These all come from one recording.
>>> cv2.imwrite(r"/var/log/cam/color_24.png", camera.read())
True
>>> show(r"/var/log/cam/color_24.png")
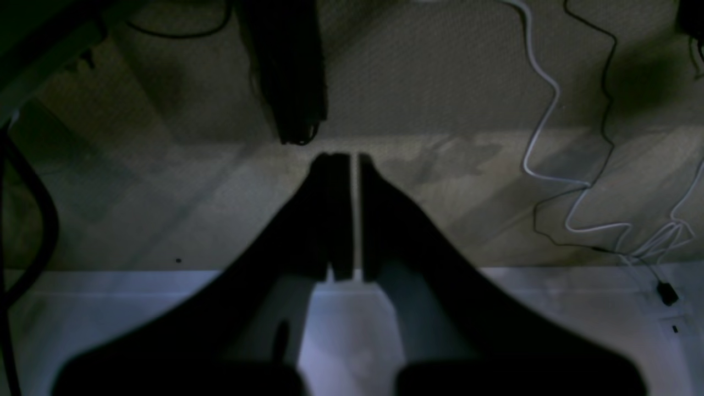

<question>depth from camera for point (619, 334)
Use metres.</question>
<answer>Roughly 1.096 m.</answer>
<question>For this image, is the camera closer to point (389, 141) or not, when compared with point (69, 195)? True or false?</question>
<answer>true</answer>
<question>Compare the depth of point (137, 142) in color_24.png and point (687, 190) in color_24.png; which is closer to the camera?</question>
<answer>Pretty sure it's point (137, 142) in color_24.png.</answer>
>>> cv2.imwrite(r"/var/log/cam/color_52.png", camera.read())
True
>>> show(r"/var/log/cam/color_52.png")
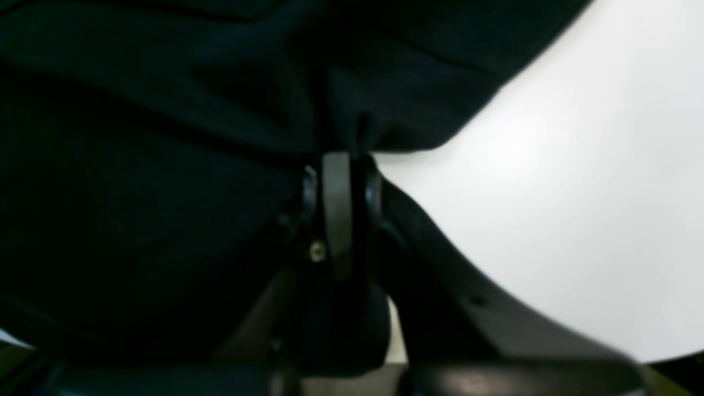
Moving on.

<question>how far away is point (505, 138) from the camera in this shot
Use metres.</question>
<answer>Somewhere near 0.118 m.</answer>
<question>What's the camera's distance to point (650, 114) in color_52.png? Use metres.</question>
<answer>It's roughly 0.124 m from the lens.</answer>
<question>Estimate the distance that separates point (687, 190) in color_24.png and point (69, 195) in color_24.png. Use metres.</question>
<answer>Roughly 1.763 m.</answer>
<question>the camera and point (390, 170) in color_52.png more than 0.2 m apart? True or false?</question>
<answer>false</answer>
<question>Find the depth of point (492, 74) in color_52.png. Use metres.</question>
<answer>About 0.109 m.</answer>
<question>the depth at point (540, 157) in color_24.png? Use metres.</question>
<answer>Maybe 0.739 m.</answer>
